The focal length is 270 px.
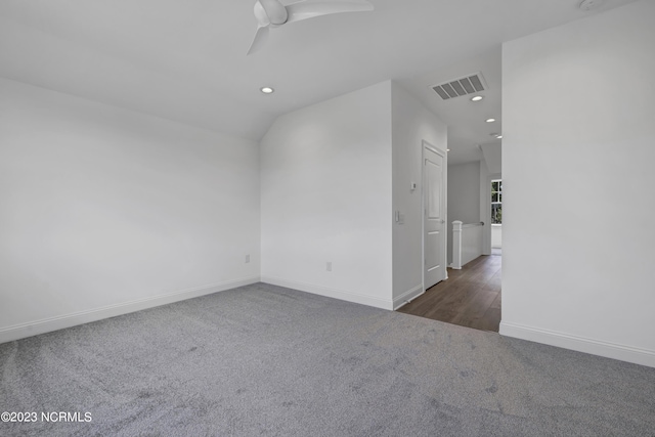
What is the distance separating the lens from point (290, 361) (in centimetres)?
214

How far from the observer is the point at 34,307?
2.67 metres

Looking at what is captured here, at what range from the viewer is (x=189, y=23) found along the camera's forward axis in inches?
89.3

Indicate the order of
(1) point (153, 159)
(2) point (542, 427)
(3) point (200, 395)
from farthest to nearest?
(1) point (153, 159)
(3) point (200, 395)
(2) point (542, 427)

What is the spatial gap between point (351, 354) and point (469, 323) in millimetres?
1472

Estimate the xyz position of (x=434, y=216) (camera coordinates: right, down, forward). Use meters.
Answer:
(1.77, -0.03, 4.50)

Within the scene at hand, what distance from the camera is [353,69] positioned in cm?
302

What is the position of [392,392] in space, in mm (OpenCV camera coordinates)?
(418, 1119, 1743)

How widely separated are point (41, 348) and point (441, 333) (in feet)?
11.9

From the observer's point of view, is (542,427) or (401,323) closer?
(542,427)

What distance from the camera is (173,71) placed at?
119 inches

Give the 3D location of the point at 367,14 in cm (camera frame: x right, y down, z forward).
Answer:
(33, -165, 220)

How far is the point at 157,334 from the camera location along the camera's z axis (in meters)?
2.68

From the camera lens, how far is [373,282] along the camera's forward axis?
343cm

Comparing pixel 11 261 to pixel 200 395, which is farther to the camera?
pixel 11 261

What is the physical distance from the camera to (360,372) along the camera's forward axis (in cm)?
198

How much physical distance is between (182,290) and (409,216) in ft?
10.9

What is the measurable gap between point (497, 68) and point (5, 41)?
4688 millimetres

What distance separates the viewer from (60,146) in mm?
2865

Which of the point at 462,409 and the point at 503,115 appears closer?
the point at 462,409

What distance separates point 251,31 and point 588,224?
331 centimetres

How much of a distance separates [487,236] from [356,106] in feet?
21.5

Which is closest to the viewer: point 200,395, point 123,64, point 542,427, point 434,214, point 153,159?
point 542,427
